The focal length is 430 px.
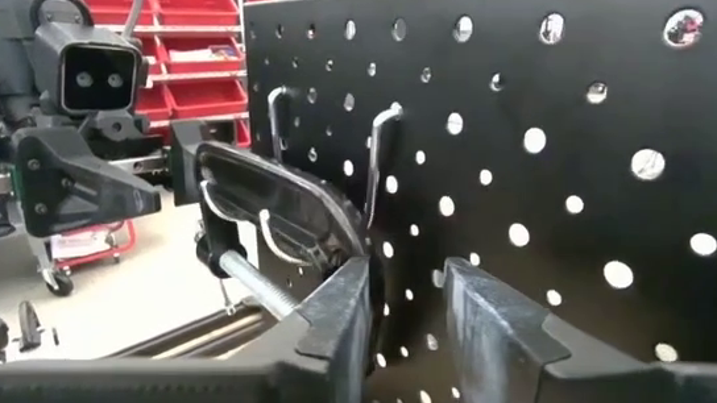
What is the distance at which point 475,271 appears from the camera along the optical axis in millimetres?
94

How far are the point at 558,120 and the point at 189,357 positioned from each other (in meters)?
0.589

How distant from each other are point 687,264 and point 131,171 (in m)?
0.295

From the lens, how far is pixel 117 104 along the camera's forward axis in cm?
28.9

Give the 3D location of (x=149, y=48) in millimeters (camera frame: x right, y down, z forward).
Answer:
(-1499, -1101, 3052)

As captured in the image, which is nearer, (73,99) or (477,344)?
(477,344)

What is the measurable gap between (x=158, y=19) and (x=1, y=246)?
5.834 ft

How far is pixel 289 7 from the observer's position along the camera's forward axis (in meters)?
0.172

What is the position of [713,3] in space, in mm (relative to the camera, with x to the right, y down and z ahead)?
(63, -35, 73)

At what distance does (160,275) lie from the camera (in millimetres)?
2234

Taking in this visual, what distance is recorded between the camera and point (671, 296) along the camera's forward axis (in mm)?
86

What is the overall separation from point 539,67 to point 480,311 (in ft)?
0.195

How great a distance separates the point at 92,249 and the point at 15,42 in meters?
2.342

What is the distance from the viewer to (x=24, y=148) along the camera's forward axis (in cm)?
21.9

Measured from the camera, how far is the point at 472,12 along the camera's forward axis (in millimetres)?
109

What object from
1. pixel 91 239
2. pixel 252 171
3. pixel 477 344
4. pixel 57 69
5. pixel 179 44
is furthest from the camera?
pixel 179 44

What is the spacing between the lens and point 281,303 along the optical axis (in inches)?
7.70

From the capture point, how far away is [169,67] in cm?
311.9

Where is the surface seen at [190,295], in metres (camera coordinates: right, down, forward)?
(-0.807, 0.453, 2.052)

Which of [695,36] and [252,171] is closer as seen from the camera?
[695,36]

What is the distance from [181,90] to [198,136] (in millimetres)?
3238

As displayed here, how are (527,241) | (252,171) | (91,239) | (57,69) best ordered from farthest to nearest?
(91,239) > (57,69) > (252,171) > (527,241)
